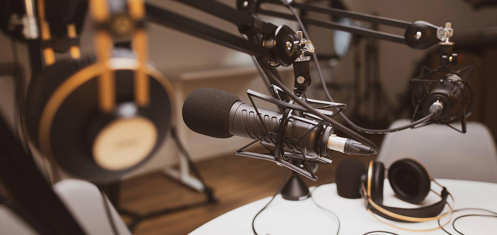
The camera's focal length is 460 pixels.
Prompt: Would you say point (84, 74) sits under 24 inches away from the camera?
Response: Yes.

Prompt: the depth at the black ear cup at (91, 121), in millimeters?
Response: Depth: 354 millimeters.

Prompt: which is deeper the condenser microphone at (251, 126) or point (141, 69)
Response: I'd go with the condenser microphone at (251, 126).

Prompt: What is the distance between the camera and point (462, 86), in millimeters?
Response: Somewhere near 707 millimeters.

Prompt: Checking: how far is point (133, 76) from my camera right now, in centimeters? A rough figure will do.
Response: Looks like 35 centimeters.

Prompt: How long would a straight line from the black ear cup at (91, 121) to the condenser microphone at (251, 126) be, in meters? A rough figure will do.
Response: Straight line: 0.21 meters.

